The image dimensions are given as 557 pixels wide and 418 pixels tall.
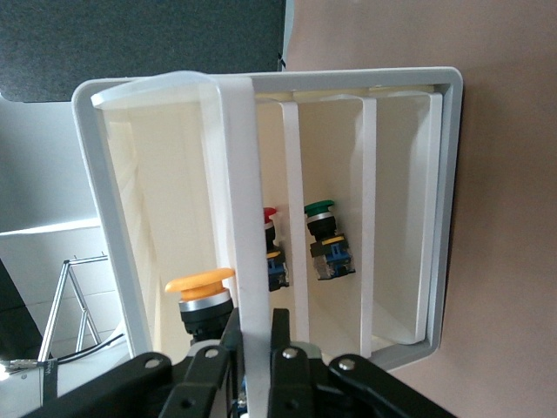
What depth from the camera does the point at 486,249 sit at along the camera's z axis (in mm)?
286

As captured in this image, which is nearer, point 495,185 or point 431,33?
point 495,185

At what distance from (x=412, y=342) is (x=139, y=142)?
33.3 centimetres

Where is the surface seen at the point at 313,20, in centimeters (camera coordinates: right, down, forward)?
(5.1, -30.4, 53.0)

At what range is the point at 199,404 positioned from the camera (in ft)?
0.281

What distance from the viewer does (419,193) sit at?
1.033 feet

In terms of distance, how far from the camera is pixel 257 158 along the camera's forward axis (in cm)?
12.9

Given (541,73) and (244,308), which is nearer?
(244,308)

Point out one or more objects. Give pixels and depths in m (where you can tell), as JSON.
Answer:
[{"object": "red-capped button", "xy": [268, 218]}, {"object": "green-capped button", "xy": [320, 209], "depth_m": 0.344}]

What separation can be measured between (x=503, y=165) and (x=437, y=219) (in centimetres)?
7.3

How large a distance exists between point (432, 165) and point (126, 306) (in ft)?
0.896

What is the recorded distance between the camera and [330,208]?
359 millimetres

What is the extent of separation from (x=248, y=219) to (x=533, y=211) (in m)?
0.225

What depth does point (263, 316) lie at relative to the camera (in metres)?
0.139

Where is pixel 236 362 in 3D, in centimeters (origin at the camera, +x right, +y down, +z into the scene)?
(-1.7, 5.7, 12.8)

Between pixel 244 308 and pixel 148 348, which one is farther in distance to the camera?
pixel 148 348

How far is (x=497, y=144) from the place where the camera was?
26.3 centimetres

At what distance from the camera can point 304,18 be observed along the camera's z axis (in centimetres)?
56.4
